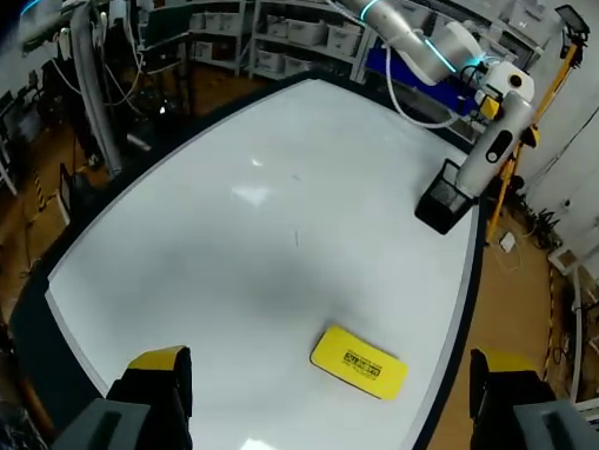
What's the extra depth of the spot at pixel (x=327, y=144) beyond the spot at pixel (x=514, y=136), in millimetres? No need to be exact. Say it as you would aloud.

two hundred seventy-one millimetres

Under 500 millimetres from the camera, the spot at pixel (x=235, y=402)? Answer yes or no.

yes

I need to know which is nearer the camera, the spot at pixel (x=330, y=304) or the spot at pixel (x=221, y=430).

the spot at pixel (x=221, y=430)

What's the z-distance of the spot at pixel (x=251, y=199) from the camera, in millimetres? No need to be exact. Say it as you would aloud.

three hundred eighty-four millimetres

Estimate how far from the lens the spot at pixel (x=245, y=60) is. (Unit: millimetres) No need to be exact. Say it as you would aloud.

two thousand three hundred twenty millimetres

